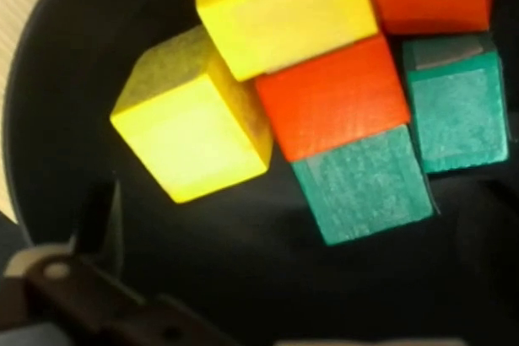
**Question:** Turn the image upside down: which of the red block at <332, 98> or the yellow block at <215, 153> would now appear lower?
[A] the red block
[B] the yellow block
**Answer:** A

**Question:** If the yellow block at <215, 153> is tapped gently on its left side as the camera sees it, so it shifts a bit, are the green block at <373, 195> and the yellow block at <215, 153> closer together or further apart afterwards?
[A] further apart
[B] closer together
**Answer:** B

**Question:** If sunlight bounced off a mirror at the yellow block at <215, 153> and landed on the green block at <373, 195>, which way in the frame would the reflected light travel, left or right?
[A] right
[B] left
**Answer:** A

